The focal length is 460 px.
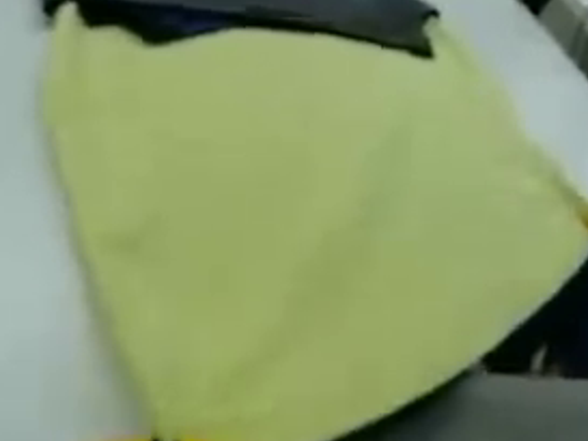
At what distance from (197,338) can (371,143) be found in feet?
0.461

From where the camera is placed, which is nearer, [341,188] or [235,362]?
[235,362]

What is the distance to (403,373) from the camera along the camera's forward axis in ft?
0.542

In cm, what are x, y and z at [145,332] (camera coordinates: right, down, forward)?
(-4.5, 3.5, 13.4)

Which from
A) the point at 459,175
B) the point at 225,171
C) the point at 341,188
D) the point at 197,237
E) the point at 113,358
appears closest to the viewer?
the point at 113,358

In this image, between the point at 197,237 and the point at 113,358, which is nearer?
the point at 113,358

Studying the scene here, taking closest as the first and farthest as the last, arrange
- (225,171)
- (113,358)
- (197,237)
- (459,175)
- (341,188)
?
(113,358)
(197,237)
(225,171)
(341,188)
(459,175)

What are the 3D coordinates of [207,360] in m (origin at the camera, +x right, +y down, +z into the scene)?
(-0.025, 0.043, 0.135)

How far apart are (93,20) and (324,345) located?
20.0 cm

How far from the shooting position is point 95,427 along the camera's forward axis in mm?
123

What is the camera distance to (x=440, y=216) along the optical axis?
8.91 inches

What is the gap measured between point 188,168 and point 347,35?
0.185 metres

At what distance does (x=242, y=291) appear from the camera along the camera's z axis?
6.11 inches

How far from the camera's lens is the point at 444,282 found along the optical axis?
0.659 ft

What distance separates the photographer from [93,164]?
0.160m

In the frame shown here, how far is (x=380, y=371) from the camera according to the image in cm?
16.1

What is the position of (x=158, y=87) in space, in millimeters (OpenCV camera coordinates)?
(-60, -62, 198)

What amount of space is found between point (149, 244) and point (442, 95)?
248 millimetres

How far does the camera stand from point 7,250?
0.138 metres

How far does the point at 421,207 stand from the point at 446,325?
61mm

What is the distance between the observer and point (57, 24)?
0.197 m

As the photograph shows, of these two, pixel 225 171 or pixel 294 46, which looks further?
pixel 294 46

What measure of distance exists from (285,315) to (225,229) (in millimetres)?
39
